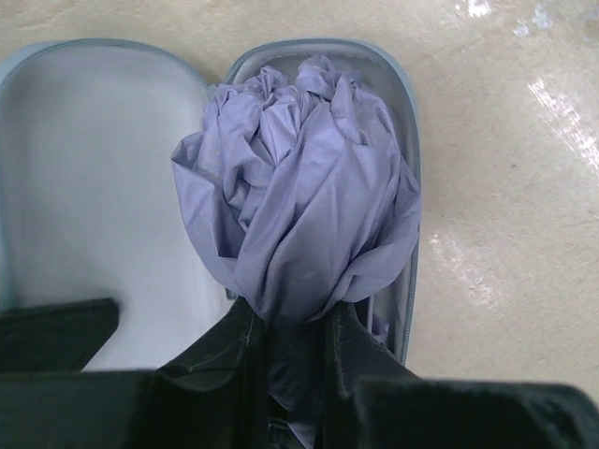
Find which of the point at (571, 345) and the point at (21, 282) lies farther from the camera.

The point at (21, 282).

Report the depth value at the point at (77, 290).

21 cm.

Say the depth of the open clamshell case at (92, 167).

19 cm.

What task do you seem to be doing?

Putting a bunched-up piece of fabric into a case or taking it out.

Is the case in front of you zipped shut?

No, it's open

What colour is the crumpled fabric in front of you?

Light purple

